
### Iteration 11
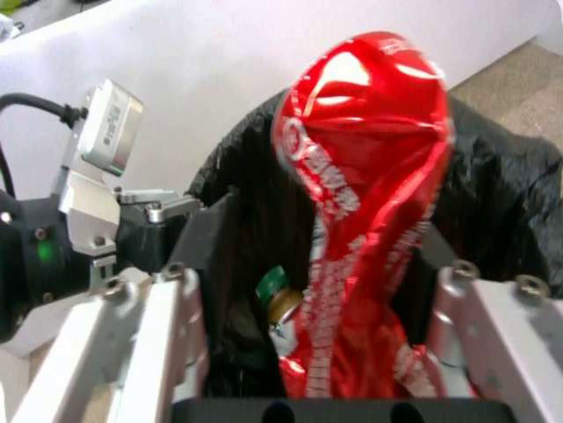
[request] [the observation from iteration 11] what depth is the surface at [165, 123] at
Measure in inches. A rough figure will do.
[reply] 19 inches
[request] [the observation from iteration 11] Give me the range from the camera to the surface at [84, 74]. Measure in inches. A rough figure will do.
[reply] 15 inches

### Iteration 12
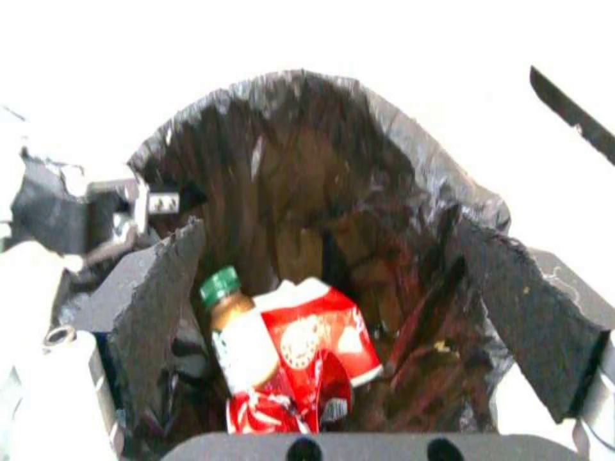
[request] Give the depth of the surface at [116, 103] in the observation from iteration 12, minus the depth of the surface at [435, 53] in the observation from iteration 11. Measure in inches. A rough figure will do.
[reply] -11 inches
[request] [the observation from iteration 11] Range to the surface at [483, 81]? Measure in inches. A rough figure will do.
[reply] 34 inches

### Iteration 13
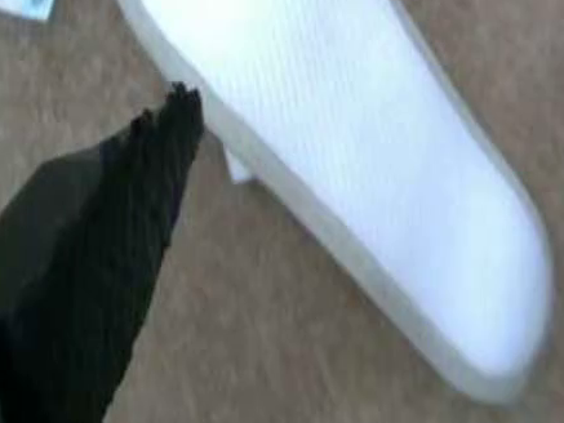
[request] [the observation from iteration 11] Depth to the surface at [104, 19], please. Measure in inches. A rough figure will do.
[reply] 15 inches
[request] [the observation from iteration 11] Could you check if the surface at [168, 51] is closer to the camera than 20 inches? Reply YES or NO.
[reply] YES
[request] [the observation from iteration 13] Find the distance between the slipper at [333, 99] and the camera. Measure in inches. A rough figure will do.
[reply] 11 inches
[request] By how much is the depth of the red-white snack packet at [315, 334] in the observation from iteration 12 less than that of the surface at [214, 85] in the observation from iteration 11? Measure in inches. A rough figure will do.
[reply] 6 inches
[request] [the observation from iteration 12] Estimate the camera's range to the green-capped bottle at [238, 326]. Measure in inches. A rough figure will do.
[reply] 12 inches
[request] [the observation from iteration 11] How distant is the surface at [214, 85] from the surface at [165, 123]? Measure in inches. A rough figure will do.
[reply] 4 inches
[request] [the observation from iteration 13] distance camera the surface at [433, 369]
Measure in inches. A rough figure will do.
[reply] 12 inches
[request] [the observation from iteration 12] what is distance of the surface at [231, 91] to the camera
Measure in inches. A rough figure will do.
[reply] 9 inches
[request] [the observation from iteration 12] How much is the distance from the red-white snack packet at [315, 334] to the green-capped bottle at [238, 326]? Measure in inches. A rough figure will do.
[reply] 3 inches
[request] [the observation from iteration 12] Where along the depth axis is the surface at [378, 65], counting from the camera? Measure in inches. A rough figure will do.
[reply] 26 inches
